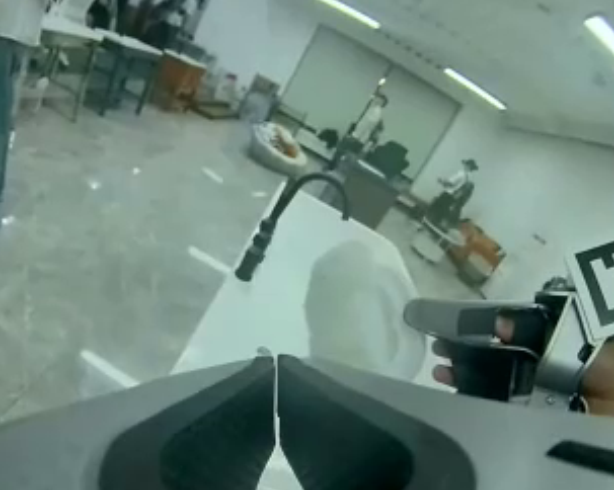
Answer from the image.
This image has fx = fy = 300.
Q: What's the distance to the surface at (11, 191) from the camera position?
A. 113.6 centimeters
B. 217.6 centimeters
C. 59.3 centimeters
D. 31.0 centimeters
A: A
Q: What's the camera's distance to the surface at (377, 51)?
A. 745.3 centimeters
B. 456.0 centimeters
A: B
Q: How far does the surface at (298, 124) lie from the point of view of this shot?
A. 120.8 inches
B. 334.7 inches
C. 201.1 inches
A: C
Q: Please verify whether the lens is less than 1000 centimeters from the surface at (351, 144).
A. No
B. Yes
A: B
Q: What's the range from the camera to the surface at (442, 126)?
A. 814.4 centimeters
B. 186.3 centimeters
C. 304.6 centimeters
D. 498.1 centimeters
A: D
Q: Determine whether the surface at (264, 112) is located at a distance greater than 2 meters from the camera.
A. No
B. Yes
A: B
